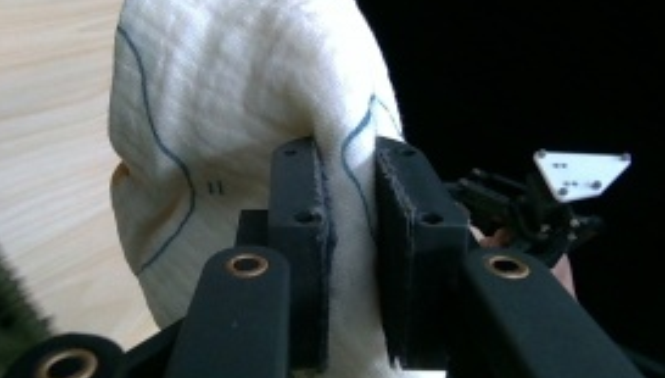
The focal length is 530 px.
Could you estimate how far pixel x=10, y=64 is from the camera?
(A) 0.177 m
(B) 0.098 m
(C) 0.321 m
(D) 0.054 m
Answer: C
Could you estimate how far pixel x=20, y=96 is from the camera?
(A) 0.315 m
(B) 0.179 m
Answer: A
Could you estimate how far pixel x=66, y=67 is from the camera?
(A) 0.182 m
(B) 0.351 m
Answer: B
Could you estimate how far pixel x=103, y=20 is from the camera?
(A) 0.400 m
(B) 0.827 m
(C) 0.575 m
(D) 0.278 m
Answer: A
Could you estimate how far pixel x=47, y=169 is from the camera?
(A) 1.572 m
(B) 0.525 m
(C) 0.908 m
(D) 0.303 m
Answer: D
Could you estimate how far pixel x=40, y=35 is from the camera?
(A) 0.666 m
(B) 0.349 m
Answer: B
